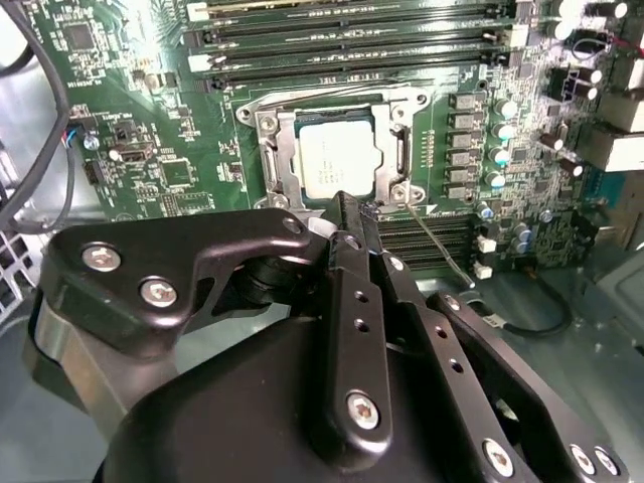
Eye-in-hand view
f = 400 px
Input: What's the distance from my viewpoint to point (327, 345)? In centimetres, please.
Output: ~7.5 cm
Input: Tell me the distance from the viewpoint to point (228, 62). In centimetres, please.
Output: ~19.5 cm
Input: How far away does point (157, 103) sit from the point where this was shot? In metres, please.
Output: ~0.209 m
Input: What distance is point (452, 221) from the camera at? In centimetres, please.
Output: ~24.4 cm
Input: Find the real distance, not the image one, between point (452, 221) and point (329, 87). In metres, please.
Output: ~0.109 m
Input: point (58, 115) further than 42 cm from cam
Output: no
